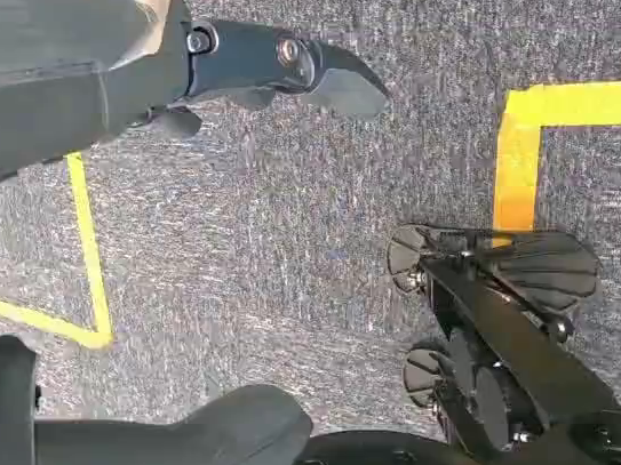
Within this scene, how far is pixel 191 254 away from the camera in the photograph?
0.261 metres

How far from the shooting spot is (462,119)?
172mm

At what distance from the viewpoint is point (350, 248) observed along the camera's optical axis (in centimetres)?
21.1

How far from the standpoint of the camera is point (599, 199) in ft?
0.521

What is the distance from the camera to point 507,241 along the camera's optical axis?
172 millimetres

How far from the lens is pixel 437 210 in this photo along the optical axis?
0.612 ft

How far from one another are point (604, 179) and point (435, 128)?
0.179ft

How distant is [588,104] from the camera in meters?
0.152

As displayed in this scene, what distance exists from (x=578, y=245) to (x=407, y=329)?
7.5 cm

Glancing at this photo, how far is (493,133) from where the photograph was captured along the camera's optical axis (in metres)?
0.168

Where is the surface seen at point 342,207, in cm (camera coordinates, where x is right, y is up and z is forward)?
(1.3, 1.1, 20.6)

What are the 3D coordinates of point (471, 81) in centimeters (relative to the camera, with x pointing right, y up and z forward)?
(5.3, 5.0, 16.6)

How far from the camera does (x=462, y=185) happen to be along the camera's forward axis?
179mm

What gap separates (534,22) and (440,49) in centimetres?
2.9

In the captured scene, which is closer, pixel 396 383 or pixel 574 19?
pixel 574 19

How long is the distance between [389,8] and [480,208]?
7.7 cm

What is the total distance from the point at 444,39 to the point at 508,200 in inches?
2.31

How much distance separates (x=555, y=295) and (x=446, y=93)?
0.077m

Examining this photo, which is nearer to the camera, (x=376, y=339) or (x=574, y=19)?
(x=574, y=19)

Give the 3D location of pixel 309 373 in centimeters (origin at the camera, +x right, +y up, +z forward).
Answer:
(-0.1, -6.9, 24.4)
